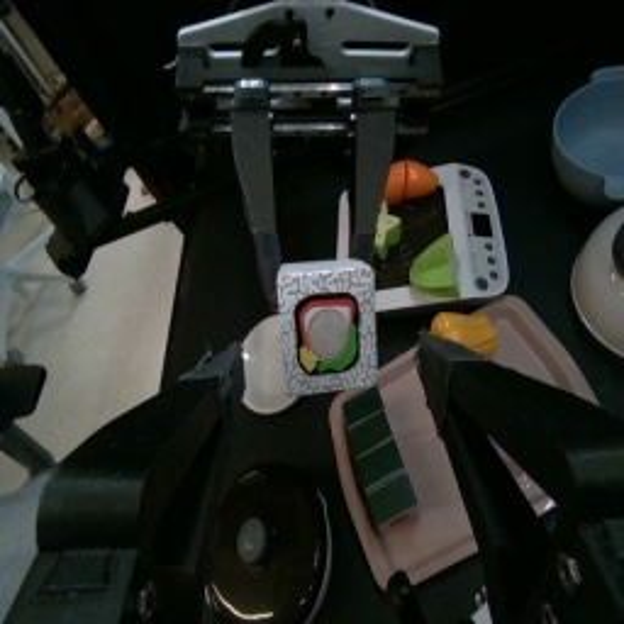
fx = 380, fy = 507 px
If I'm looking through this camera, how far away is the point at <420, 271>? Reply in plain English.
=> Seen from the camera, the point at <420, 271> lies at a depth of 37.4cm.
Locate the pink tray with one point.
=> <522, 344>
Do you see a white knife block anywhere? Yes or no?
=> no
